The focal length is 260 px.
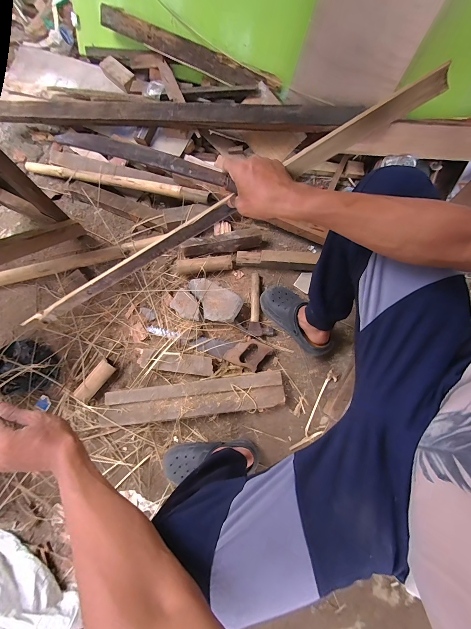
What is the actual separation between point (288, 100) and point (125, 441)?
1.261 meters

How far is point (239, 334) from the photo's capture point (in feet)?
2.801

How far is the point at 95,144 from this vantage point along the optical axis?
35.2 centimetres

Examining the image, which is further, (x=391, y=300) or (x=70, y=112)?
(x=70, y=112)

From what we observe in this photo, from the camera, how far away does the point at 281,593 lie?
0.292 meters

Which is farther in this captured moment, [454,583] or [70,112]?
[70,112]

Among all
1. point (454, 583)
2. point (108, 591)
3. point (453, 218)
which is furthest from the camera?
point (453, 218)

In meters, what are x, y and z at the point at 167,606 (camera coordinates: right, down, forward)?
(-0.057, 0.246, 0.219)

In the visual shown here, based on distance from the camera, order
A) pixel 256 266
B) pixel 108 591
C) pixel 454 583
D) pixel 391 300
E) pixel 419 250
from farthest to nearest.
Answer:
1. pixel 256 266
2. pixel 391 300
3. pixel 419 250
4. pixel 108 591
5. pixel 454 583

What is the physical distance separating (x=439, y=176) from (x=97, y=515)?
49.62 inches

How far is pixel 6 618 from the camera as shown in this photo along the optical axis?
0.631m

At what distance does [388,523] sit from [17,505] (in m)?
0.998

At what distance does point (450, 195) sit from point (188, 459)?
1277 millimetres

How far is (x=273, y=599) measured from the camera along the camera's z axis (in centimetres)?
28.8

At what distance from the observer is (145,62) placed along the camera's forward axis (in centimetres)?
95.4

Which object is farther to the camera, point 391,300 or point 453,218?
point 391,300

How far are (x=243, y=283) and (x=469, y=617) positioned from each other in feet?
2.627

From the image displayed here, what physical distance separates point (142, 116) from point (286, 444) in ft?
3.953

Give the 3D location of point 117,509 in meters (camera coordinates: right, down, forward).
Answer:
(-0.133, 0.221, 0.294)

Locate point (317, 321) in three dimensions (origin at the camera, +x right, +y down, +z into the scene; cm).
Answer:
(21.8, 1.9, 67.1)

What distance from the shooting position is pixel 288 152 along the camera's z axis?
37.38 inches

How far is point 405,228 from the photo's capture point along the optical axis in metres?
0.316

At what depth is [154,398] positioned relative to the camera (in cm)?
77.8
